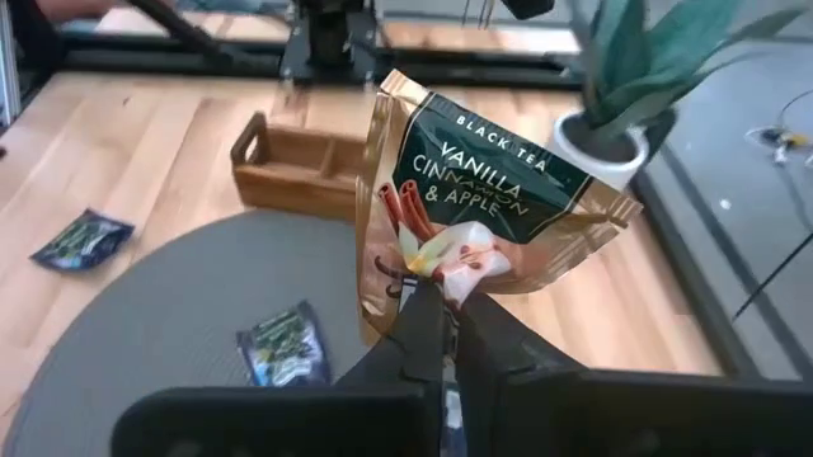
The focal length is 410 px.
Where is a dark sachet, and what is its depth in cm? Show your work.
Pixel: (281, 344)
Edges: (247, 362), (320, 341)
Apparent span = sqrt((320 - 247)^2 + (362 - 341)^2) = 76 px
True span ≈ 5.9 cm
Depth = focal length * true span / apparent span = 410 * 5.9 / 76 = 31.8 cm
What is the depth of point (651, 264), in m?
0.420
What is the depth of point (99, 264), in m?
0.370
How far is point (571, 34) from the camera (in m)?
0.702
